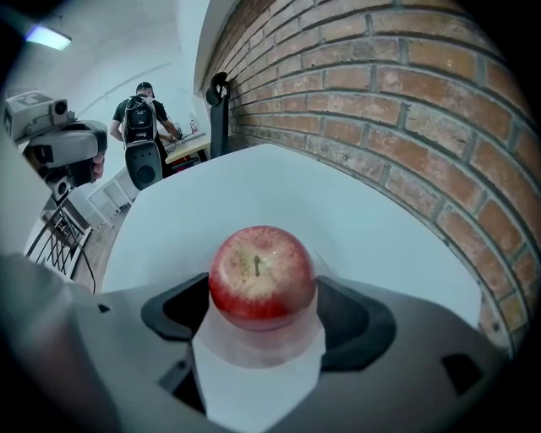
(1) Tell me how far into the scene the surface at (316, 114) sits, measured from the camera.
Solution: 11in
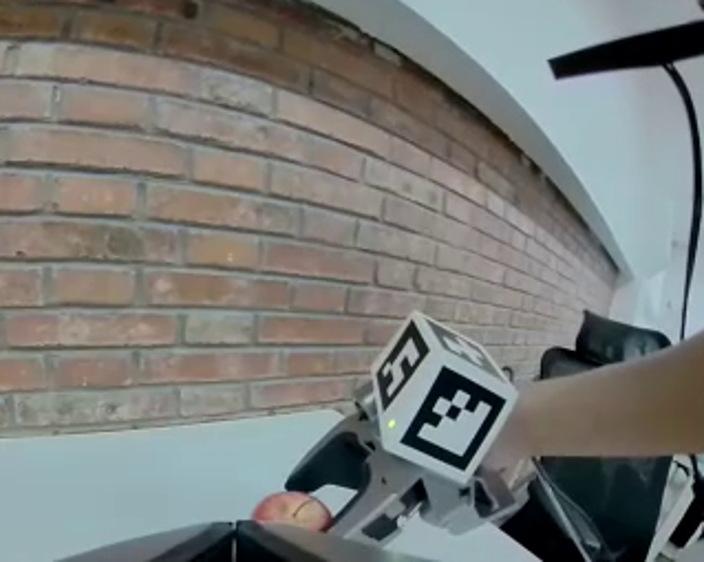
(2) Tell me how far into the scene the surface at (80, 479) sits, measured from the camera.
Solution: 10in
